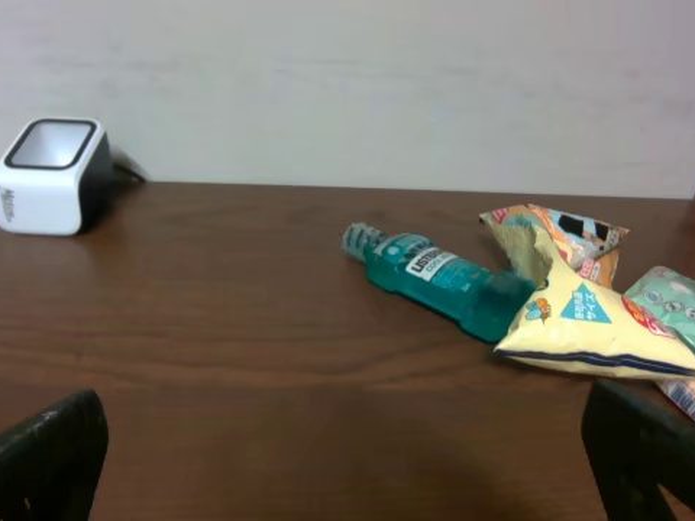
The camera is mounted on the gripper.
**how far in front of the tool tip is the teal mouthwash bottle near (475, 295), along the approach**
258 mm.

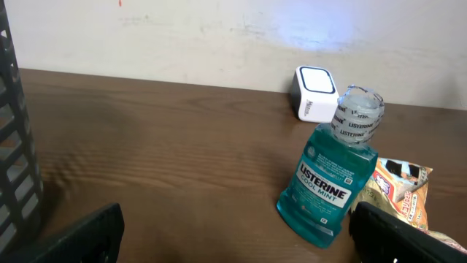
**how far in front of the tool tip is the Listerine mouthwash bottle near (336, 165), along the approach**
112 mm.

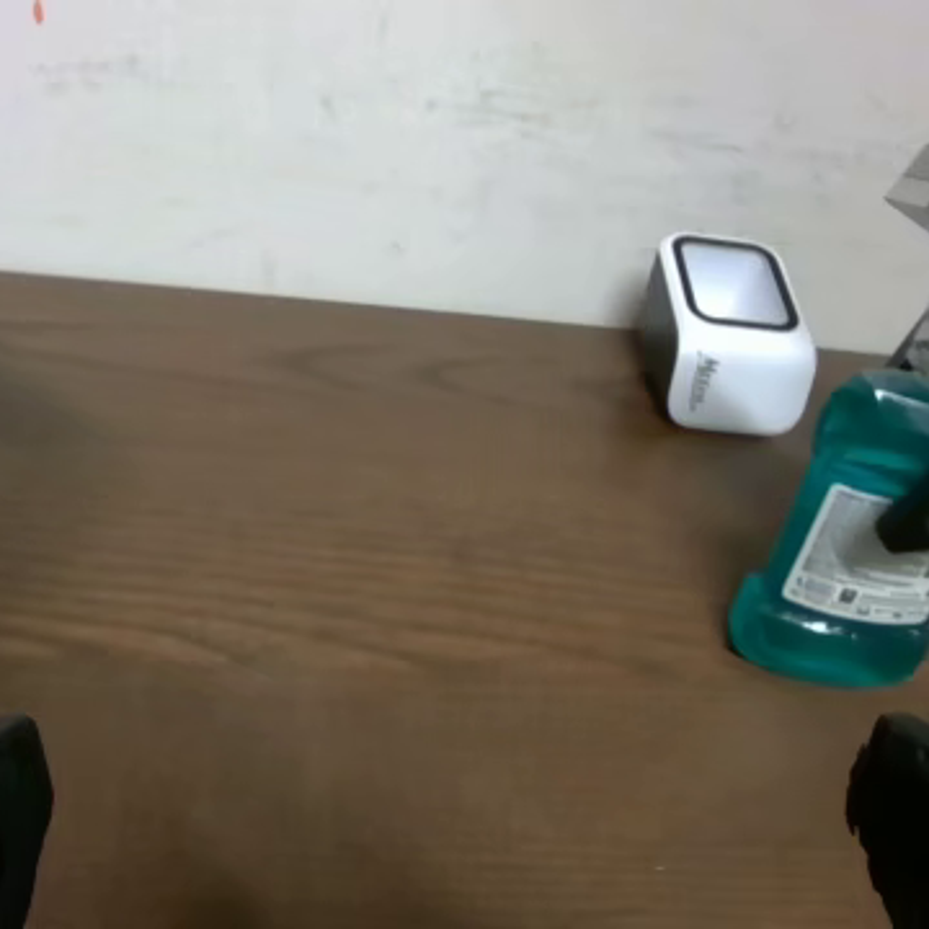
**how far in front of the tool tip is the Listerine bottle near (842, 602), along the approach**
198 mm.

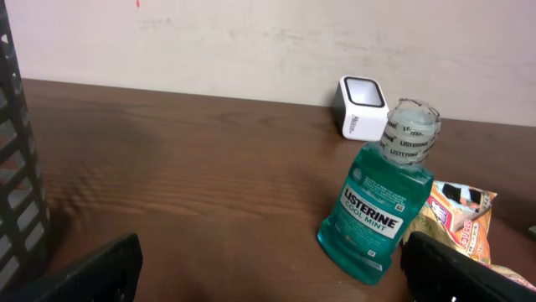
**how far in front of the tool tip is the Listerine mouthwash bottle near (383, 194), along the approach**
113 mm.

